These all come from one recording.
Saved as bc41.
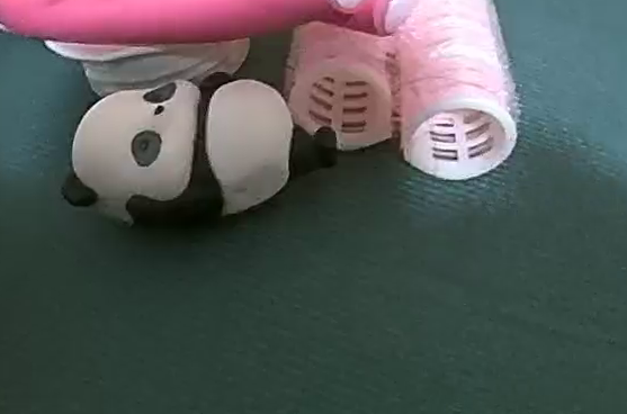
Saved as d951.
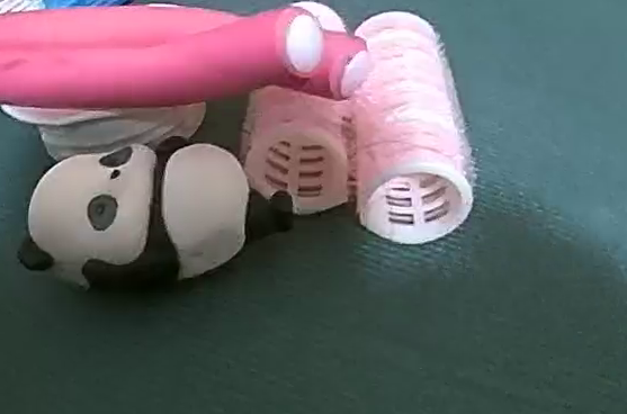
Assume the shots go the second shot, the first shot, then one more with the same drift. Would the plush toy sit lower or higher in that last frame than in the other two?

higher

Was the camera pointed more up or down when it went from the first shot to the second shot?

up

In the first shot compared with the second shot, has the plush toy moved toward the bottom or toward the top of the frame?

toward the top

